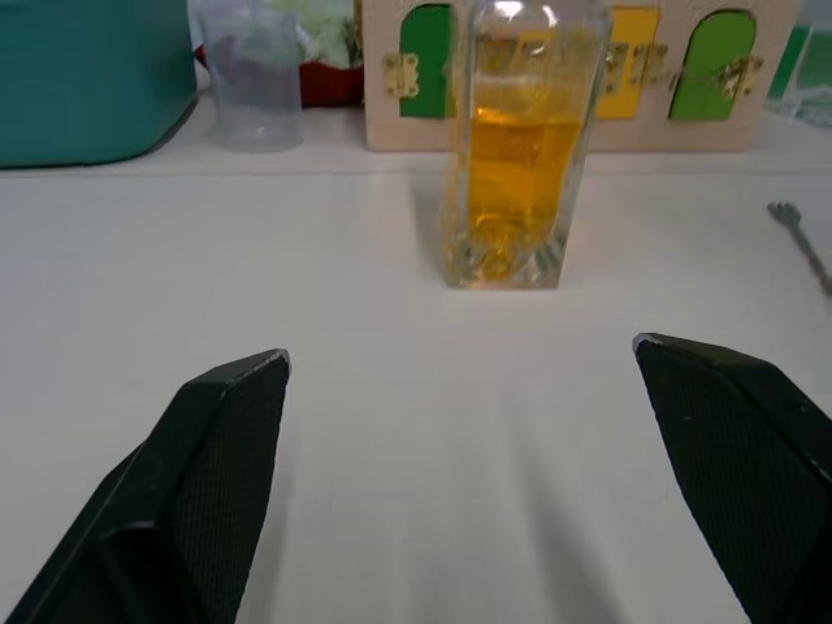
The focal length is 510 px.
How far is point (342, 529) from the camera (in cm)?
13.6
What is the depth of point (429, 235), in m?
0.282
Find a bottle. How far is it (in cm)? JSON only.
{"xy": [521, 169], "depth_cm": 21.3}
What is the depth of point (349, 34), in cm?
46.3
